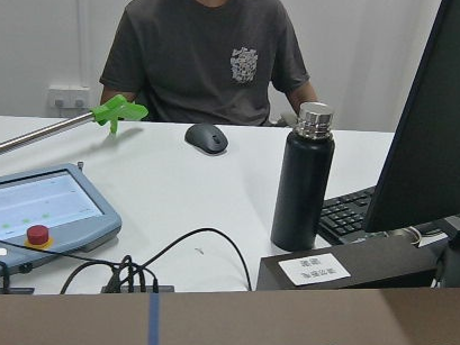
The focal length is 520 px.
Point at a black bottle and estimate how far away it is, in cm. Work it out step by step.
Pixel: (310, 144)
Opposite edges: (282, 173), (326, 180)
Apparent size = sqrt((326 - 282)^2 + (180 - 173)^2) = 45 px
True size: about 6.4 cm
Distance = focal length * true size / apparent size = 520 * 6.4 / 45 = 74.0 cm
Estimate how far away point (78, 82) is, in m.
2.30
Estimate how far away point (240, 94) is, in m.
1.44
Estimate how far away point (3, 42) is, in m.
2.16
